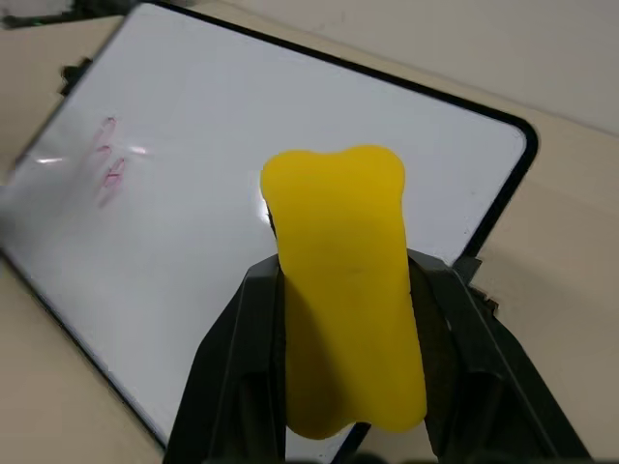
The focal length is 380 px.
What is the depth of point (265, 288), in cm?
7.9
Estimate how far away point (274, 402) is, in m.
0.06
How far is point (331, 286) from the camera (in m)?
0.09
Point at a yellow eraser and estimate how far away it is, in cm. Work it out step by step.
Position in the image: (353, 355)
Opposite edges: (330, 154), (355, 420)
Size in pixels = √((355 − 330)² + (420 − 154)²) = 267 px
True size ≈ 6.2 cm
Distance = focal length × true size ÷ size in pixels = 380 × 6.2 ÷ 267 = 8.8 cm
